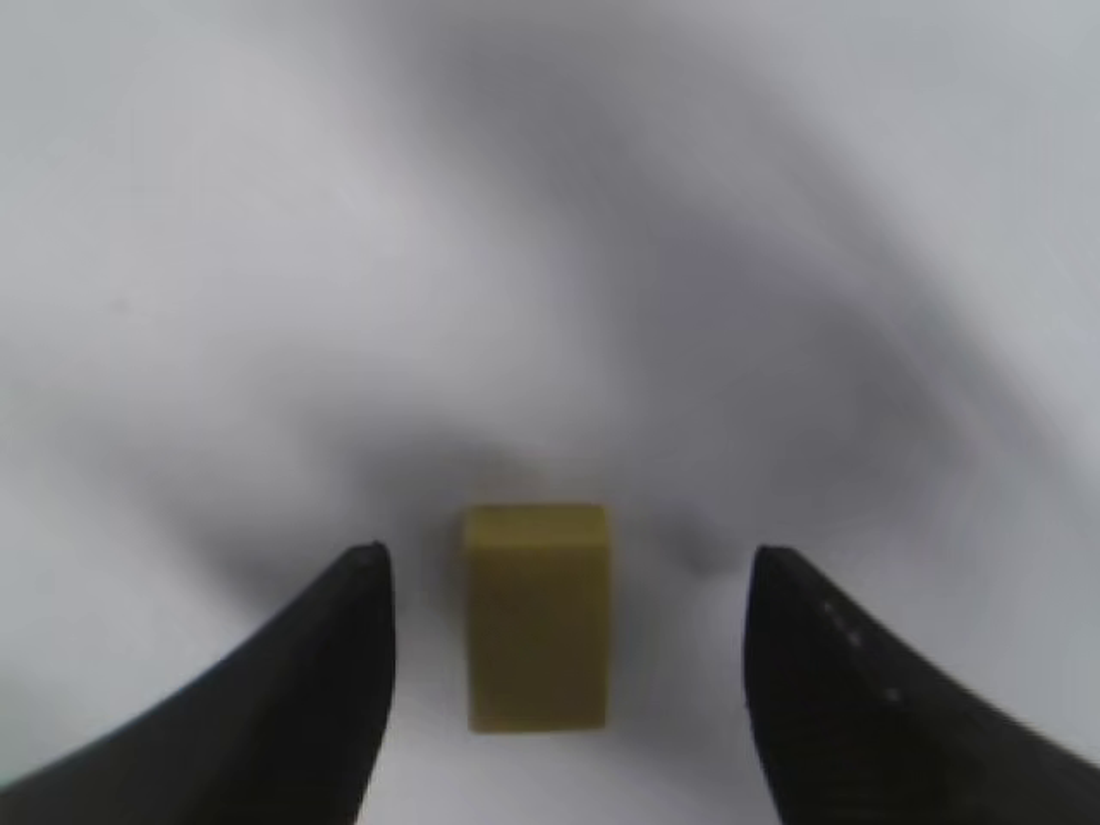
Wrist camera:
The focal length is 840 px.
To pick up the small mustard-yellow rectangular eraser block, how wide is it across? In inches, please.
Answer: About 0.8 inches.
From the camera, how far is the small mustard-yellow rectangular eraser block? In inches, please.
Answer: About 4.9 inches.
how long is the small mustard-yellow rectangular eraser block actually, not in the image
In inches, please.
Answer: About 1.4 inches.
